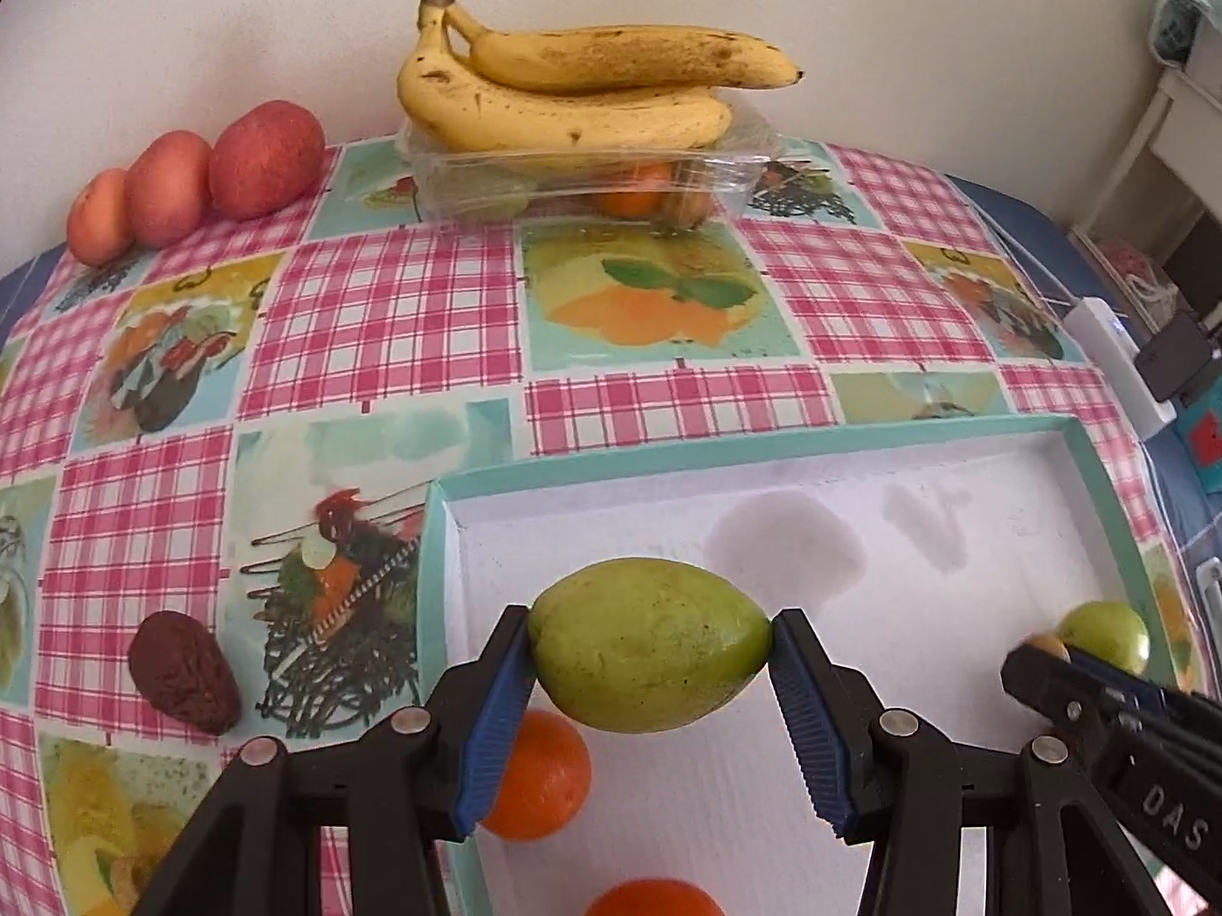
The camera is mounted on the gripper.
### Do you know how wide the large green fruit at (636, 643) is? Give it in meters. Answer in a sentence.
I'd put it at 0.048 m.

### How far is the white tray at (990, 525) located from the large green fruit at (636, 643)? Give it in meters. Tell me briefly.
Around 0.182 m.

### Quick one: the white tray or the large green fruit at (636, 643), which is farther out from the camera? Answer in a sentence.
The farther one is the white tray.

